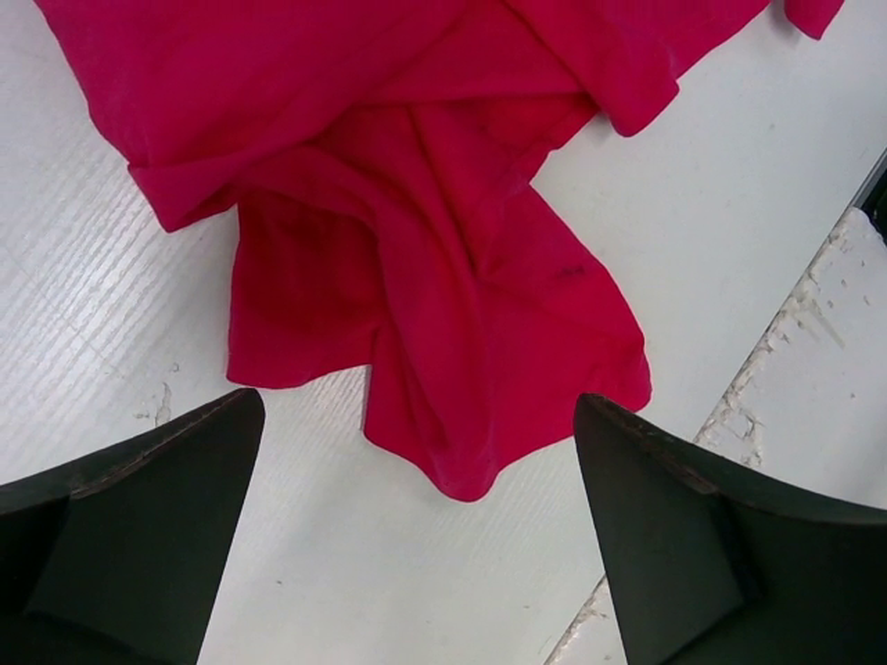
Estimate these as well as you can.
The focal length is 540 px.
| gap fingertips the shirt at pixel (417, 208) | 10.0 cm. |
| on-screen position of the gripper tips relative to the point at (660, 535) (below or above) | Above. |
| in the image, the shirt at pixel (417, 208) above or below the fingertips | Above. |
